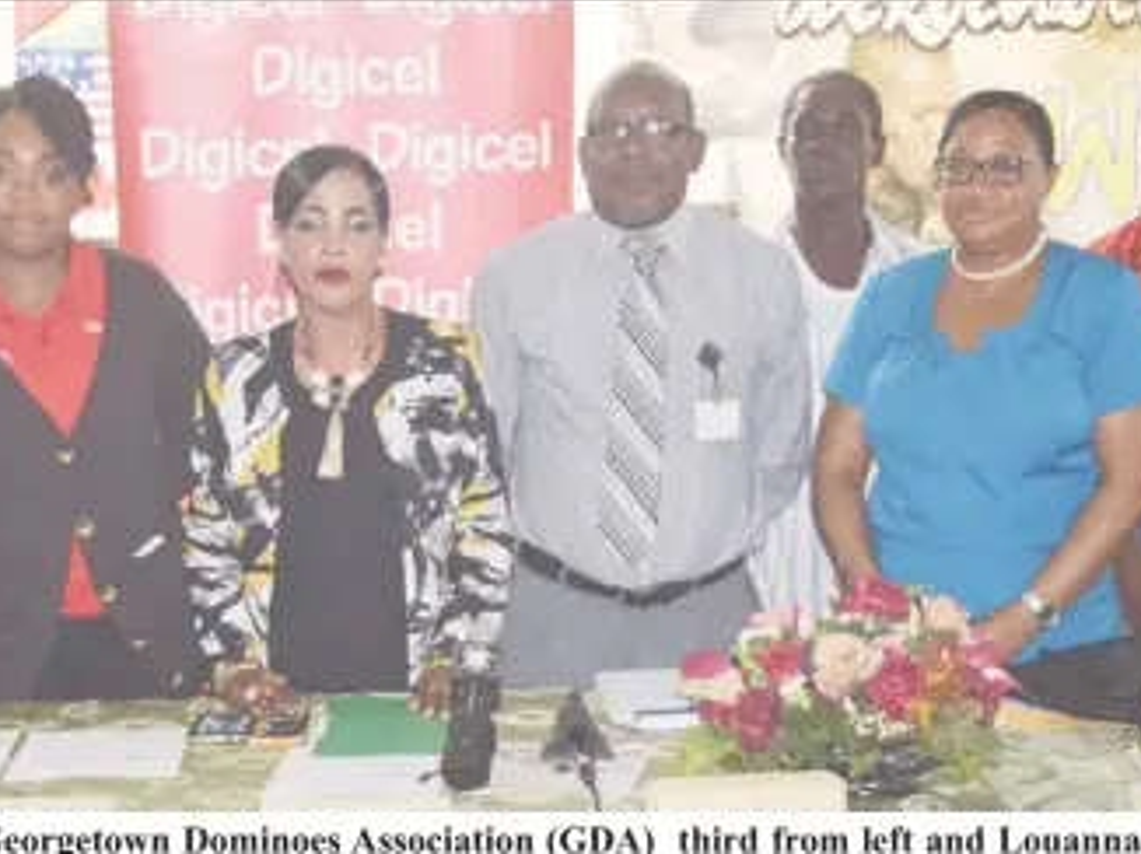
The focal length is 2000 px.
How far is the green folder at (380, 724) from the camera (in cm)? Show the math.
Edges: (322, 725), (446, 724)
Physical size parallel to the image plane ≈ 18.8 cm
Size in the image = √((446 − 322)² + (725 − 724)²) = 124 px
Distance from the camera = focal length × physical size / size in the image = 2000 × 18.8 / 124 = 303.2 cm
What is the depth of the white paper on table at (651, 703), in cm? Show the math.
Edges: (598, 702), (691, 701)
Physical size parallel to the image plane ≈ 14.6 cm
Size in the image = √((691 − 598)² + (702 − 701)²) = 93 px
Distance from the camera = focal length × physical size / size in the image = 2000 × 14.6 / 93 = 314.0 cm
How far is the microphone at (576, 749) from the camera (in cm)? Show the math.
Edges: (573, 688), (598, 810)
Physical size parallel to the image plane ≈ 17.9 cm
Size in the image = √((598 − 573)² + (810 − 688)²) = 125 px
Distance from the camera = focal length × physical size / size in the image = 2000 × 17.9 / 125 = 286.4 cm
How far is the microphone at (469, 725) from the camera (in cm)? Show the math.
Edges: (482, 674), (462, 792)
Physical size parallel to the image plane ≈ 17.0 cm
Size in the image = √((482 − 462)² + (792 − 674)²) = 120 px
Distance from the camera = focal length × physical size / size in the image = 2000 × 17.0 / 120 = 283.3 cm
